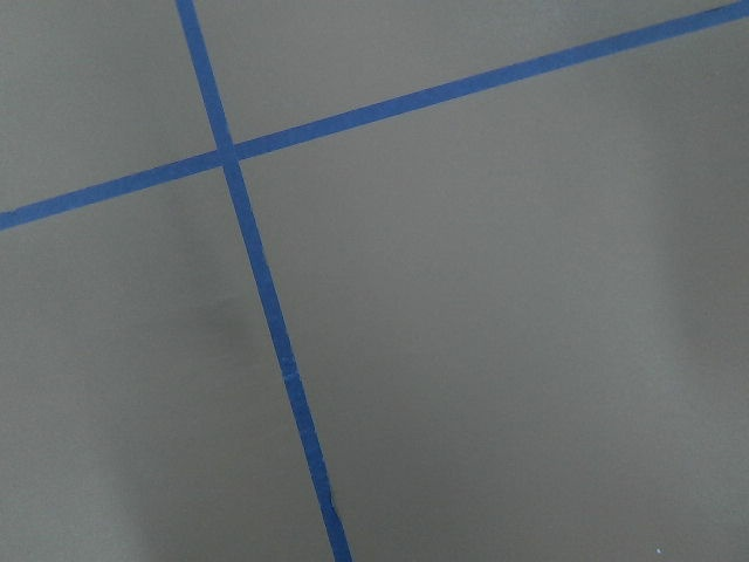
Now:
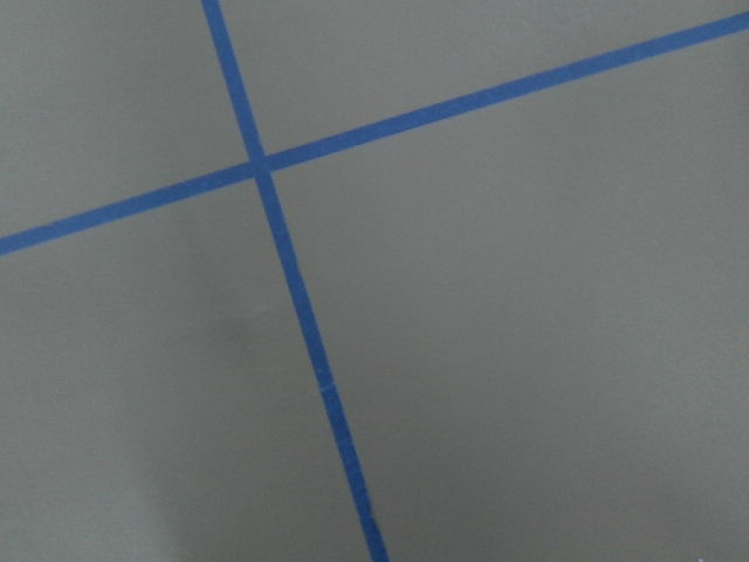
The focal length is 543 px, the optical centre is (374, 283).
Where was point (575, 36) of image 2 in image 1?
[544, 32]
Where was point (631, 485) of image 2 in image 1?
[590, 478]
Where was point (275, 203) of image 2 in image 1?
[242, 191]
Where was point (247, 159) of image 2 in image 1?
[215, 148]
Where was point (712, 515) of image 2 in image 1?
[670, 510]
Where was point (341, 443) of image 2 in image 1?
[303, 432]
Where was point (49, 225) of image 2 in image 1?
[15, 209]
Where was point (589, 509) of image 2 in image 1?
[548, 502]
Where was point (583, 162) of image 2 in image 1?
[549, 157]
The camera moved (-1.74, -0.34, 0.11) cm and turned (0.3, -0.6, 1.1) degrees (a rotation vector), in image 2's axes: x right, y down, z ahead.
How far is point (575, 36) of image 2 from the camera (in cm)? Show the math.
Same point in image 1: (544, 32)
Lens distortion: small
Corrected for the turn = (544, 32) rotated by (-0.3, 0.6, -1.1) degrees = (545, 31)
Parallax in x = 545 - 575 = -30 px
Pixels from centre = 545 - 374 = 171 px
Depth = (focal length × move right - pixels from centre × move ahead) / parallax = (543 × (-1.74) - 171 × 0.11) / (-30) = (-944.82 - 18.81) / (-30) = -963.63 / (-30) = 32.1 cm
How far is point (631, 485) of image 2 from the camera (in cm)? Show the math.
Same point in image 1: (590, 478)
Lens distortion: small
Corrected for the turn = (590, 478) rotated by (-0.3, 0.6, -1.1) degrees = (601, 478)
Parallax in x = 601 - 631 = -30 px
Pixels from centre = 601 - 374 = 227 px
Depth = (focal length × move right - pixels from centre × move ahead) / parallax = (543 × (-1.74) - 227 × 0.11) / (-30) = (-944.82 - 24.97) / (-30) = -969.79 / (-30) = 32.3 cm
